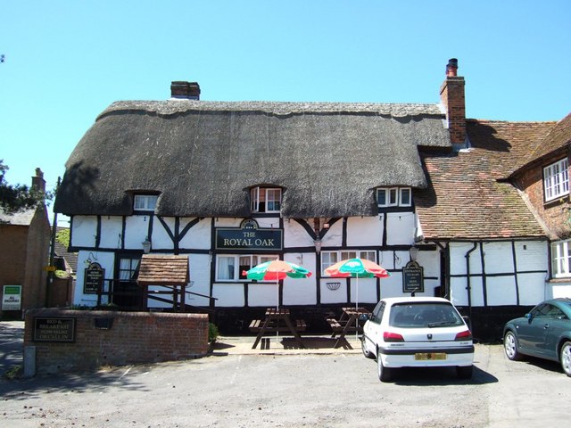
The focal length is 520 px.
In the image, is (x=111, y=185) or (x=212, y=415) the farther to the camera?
(x=111, y=185)

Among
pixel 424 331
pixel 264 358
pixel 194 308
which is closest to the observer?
pixel 424 331

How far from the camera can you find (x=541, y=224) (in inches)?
589

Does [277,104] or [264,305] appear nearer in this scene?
[264,305]

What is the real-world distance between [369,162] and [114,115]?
9.40 metres

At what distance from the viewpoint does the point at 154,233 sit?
53.6 ft

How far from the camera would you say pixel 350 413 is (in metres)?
7.39

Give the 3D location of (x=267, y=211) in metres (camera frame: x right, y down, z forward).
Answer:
(-0.57, -0.07, 16.38)

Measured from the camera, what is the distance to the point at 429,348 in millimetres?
8688

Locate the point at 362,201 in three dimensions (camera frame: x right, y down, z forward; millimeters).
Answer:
(2307, -360, 15617)

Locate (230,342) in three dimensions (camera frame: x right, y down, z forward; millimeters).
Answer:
(-1499, 3522, 14273)

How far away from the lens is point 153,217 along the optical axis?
1641 cm

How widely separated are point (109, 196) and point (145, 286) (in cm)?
445

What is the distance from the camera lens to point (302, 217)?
614 inches

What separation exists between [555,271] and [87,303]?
13.8 meters

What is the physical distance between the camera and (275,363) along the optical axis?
11297 millimetres

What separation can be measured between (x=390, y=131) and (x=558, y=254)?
263 inches

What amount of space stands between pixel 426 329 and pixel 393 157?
29.1 feet

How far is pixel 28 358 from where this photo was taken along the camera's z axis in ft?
37.8

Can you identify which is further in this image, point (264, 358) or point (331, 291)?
point (331, 291)

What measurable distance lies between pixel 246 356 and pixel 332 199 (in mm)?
5720

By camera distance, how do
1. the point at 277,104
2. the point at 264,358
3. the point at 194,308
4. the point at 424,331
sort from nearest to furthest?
the point at 424,331 → the point at 264,358 → the point at 194,308 → the point at 277,104

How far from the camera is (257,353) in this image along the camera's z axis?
1228 cm
